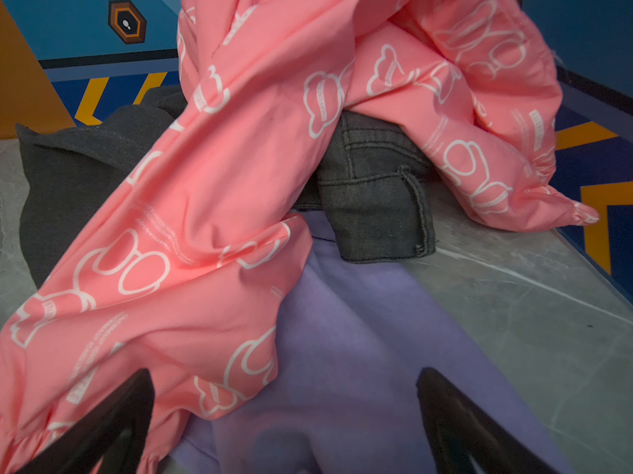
Query: distance the surface at (x=53, y=116) and the surface at (x=247, y=299)
Result: around 0.489 m
Query: Give an estimate of the distance between the surface at (x=434, y=414) and the dark grey trousers located at (x=375, y=193). Don't guess: give absent if it isn't shown.
Result: around 0.106 m
